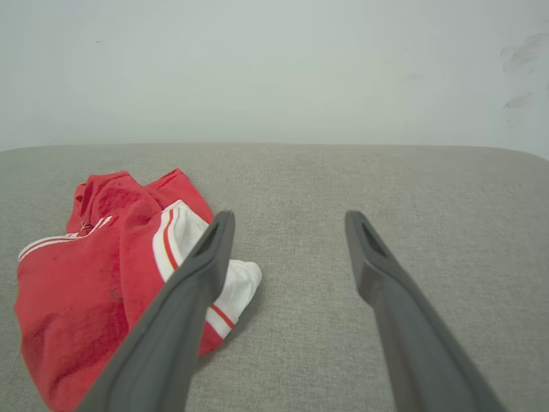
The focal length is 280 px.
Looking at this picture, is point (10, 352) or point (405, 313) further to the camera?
point (10, 352)

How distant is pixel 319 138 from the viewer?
2.062 ft

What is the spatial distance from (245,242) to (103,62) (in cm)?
58.9

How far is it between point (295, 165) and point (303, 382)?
11.02 inches

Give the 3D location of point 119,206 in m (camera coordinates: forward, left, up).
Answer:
(0.283, 0.154, -0.001)

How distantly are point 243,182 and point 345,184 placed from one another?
0.133 m

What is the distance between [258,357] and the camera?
208 millimetres

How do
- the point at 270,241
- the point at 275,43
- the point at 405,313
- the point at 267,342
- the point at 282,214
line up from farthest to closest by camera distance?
1. the point at 275,43
2. the point at 282,214
3. the point at 270,241
4. the point at 267,342
5. the point at 405,313

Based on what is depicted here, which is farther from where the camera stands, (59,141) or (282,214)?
(59,141)

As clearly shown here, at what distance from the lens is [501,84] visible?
0.495 metres

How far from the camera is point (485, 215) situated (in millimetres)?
296

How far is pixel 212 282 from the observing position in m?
0.083

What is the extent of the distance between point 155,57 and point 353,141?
45.8 cm

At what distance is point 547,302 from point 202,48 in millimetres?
644

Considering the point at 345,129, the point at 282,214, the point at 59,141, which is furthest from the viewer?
the point at 59,141

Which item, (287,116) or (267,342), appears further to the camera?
(287,116)

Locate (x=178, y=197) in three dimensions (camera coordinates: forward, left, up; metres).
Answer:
(0.341, 0.115, 0.010)

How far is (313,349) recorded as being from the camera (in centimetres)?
20.8

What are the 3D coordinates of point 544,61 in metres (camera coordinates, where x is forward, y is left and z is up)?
(0.459, -0.488, 0.262)

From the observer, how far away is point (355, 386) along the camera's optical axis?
0.618 feet

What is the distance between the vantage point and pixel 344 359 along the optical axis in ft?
0.659

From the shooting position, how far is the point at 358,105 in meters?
0.571

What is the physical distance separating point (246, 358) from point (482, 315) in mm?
189
